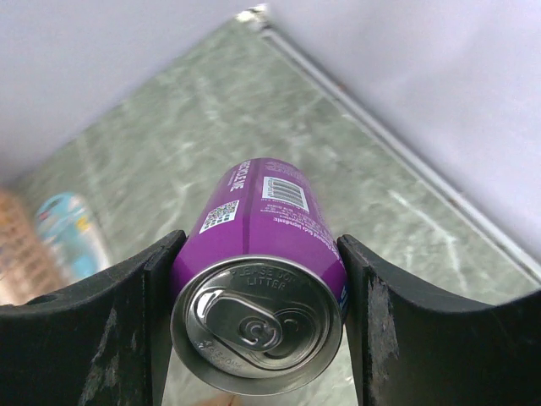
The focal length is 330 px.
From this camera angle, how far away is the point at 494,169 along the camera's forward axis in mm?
386

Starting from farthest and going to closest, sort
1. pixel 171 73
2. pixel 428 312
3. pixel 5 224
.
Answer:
pixel 171 73 → pixel 5 224 → pixel 428 312

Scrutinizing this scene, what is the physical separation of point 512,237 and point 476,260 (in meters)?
0.069

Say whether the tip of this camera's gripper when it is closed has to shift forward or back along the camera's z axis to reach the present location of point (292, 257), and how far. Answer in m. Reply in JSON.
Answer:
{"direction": "back", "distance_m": 0.044}

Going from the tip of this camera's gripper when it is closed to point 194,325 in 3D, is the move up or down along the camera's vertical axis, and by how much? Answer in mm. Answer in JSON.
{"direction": "down", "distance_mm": 24}

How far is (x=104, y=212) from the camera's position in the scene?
1.589 ft

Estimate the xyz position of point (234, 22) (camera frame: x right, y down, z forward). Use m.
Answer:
(-0.072, -0.302, 0.559)

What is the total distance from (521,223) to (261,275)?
0.437m

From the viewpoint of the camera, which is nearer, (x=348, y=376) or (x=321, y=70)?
(x=348, y=376)

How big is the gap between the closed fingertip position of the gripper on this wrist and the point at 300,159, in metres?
0.336

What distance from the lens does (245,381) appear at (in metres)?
0.115

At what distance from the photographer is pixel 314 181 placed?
0.463m

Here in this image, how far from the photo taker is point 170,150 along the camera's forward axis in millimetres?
502

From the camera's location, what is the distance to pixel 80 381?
6.8 cm

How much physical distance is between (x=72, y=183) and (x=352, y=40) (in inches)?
18.05

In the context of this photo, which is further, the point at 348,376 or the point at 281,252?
the point at 348,376

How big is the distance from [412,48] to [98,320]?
395mm

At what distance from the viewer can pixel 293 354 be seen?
11.1 centimetres

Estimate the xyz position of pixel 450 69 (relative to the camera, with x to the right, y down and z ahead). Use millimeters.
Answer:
(179, -134, 338)

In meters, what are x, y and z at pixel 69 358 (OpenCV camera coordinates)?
(-0.040, 0.030, 0.063)

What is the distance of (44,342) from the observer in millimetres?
56

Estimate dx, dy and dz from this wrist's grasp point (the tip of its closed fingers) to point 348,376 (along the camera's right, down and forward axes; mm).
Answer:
(87, 190, 237)

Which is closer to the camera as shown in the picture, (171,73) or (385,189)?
(385,189)

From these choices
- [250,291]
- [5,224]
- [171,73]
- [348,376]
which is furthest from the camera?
[171,73]

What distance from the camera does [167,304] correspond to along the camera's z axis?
122 mm

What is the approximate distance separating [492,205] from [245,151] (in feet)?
1.132

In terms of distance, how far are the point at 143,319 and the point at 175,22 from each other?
20.13 inches
